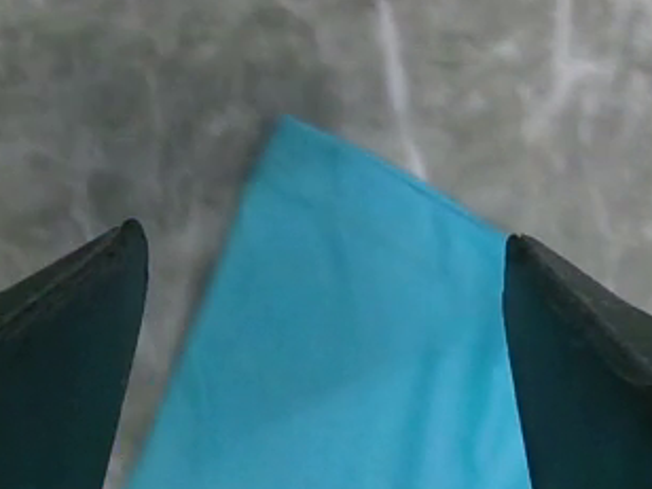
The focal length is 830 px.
Estimate depth: the spot at pixel x=104, y=439. Reply in plain English.
13.2 centimetres from the camera.
Estimate depth: the sleeve seen at x=327, y=445. Reply in plain English.
24.4 centimetres from the camera.
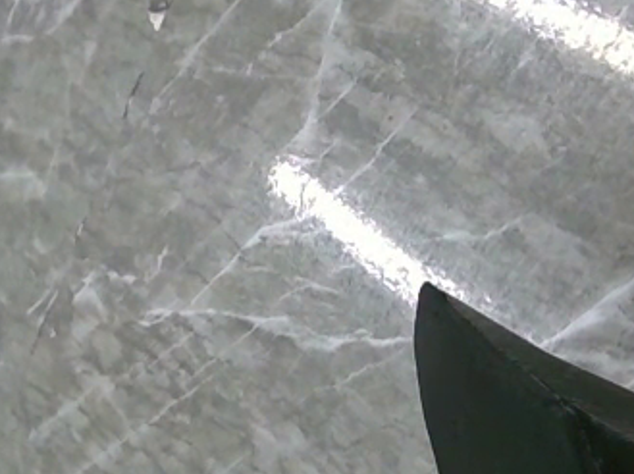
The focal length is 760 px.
Estimate depth: the spot at pixel x=222, y=191. Reply in plain English.
28.7 centimetres from the camera.
Estimate depth: the spot at pixel x=303, y=108. Reply in plain English.
26.4 centimetres from the camera.
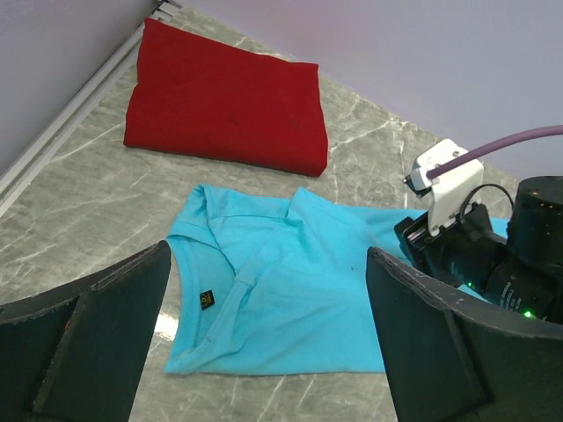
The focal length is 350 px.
Estimate depth: the shirt seen at x=290, y=299. Reply in plain English.
40.4 centimetres from the camera.
Estimate depth: the spot at pixel x=181, y=315. Reply in plain English.
36.5 centimetres from the camera.
